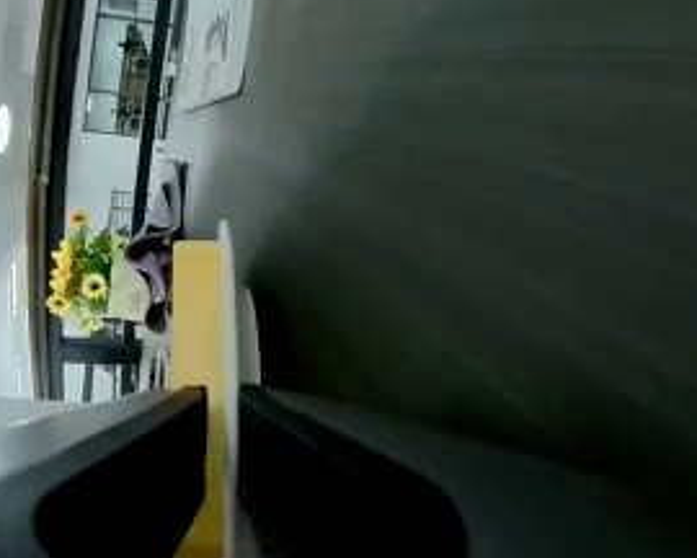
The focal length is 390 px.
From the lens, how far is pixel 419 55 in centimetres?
10.0

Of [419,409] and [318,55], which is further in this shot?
[318,55]

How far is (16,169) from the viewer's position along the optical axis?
4295 millimetres

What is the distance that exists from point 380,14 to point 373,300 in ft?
0.30

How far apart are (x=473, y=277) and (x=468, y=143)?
1.20 inches

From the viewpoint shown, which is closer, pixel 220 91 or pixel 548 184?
pixel 548 184

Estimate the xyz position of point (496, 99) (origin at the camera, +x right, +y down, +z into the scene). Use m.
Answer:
(0.034, -0.037, 0.082)

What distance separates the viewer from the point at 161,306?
451mm

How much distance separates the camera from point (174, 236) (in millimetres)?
407

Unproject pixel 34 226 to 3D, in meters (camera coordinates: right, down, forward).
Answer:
(-0.621, -0.086, 0.615)

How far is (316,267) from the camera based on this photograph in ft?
0.50

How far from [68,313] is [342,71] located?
0.54m

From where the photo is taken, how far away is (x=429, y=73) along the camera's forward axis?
98 mm

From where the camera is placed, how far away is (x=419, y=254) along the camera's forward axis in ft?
0.35

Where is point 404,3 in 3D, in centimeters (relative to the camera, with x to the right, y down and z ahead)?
(2.1, -8.0, 10.2)

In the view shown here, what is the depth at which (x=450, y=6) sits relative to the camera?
3.49 inches

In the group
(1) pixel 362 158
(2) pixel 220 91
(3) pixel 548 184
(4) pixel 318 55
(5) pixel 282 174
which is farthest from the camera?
(2) pixel 220 91

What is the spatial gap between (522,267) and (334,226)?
0.07m

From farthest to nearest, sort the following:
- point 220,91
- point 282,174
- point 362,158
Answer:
point 220,91, point 282,174, point 362,158

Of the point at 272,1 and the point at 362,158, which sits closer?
the point at 362,158

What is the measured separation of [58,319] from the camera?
0.74m

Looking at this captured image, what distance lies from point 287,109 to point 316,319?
98 mm

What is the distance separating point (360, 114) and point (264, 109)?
0.312 feet
